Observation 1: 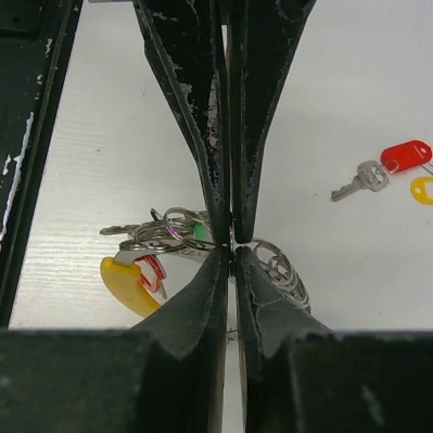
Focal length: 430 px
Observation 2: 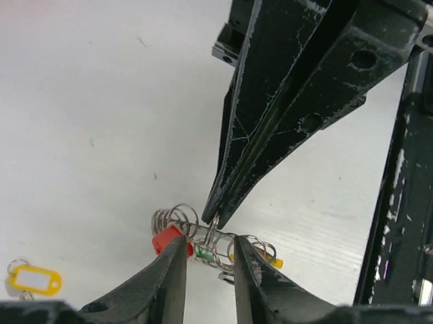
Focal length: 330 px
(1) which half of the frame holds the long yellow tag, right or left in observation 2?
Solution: Left.
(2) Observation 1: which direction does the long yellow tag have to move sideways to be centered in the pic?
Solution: Left.
